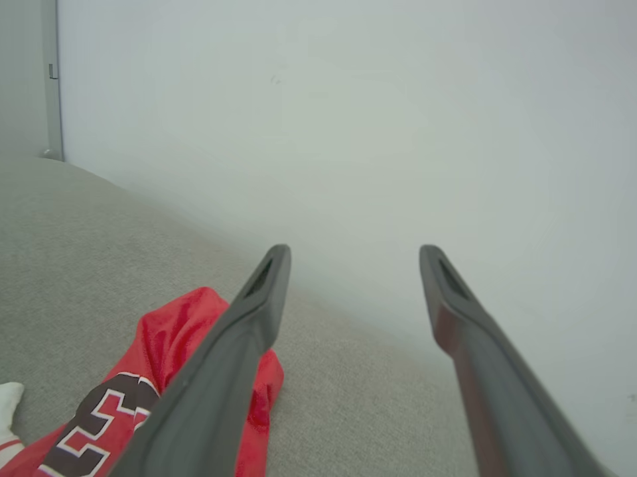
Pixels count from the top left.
In this picture, how far from the camera is point x=588, y=232? Tell me briefly. Answer: 41 cm, roughly.
Estimate how far from the lens point x=523, y=61 is. Tell me briefly. Answer: About 40 cm from the camera.
Length of the straight line joining point x=49, y=282 and point x=523, y=61? Tell me briefly. Answer: I'd say 63 cm.
